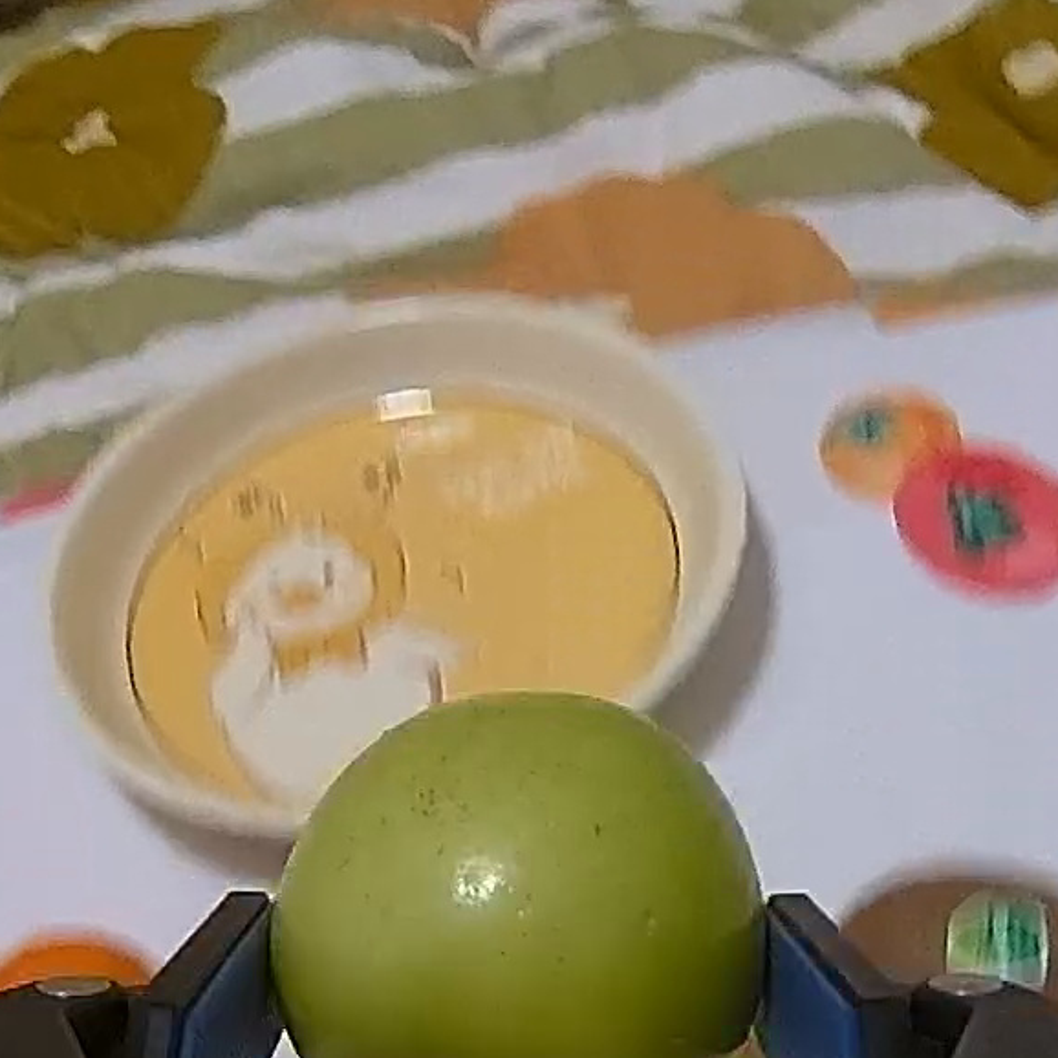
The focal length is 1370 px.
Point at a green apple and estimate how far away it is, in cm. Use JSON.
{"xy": [522, 897], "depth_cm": 11.7}
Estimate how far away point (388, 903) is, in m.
0.12
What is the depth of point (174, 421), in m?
0.42
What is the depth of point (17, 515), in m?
0.47
